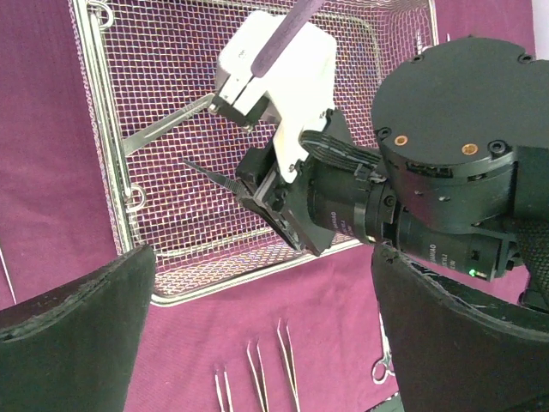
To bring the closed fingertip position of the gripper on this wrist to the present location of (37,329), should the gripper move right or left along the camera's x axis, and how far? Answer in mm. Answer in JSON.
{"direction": "left", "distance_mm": 42}

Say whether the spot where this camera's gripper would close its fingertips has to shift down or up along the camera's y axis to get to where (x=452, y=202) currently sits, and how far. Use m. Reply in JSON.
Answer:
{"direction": "up", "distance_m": 0.020}

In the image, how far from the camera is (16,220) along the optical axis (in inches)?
9.61

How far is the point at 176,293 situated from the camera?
246 millimetres

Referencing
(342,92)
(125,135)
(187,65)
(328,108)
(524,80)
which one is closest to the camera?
(524,80)

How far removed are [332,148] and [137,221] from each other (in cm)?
16.6

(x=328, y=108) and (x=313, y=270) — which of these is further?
(x=313, y=270)

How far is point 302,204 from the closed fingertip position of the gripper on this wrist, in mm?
79

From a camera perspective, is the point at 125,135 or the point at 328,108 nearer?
the point at 328,108

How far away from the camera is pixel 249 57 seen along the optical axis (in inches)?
6.34

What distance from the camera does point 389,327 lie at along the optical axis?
12.8 centimetres

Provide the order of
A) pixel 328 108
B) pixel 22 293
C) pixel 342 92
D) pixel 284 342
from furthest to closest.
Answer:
pixel 342 92 → pixel 284 342 → pixel 22 293 → pixel 328 108

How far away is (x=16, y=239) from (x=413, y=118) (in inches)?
10.10

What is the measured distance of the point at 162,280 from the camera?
10.46 inches

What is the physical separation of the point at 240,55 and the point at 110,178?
0.376 feet

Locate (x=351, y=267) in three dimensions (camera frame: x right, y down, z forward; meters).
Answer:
(0.087, 0.070, 0.420)

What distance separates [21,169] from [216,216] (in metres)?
0.151

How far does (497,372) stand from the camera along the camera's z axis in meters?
0.069

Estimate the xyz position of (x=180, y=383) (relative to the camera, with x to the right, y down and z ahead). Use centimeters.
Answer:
(-8.0, 15.1, 31.0)

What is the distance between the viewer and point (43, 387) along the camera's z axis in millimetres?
74

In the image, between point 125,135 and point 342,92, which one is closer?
point 125,135

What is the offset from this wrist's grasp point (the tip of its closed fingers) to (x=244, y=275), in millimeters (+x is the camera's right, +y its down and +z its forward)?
(-18, 34, 128)

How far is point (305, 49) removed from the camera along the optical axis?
0.556 ft

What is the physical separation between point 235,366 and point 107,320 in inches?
10.36

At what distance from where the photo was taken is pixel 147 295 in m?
0.137

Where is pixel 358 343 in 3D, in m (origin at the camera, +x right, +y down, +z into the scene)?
(0.098, 0.160, 0.429)

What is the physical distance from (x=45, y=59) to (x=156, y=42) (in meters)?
0.082
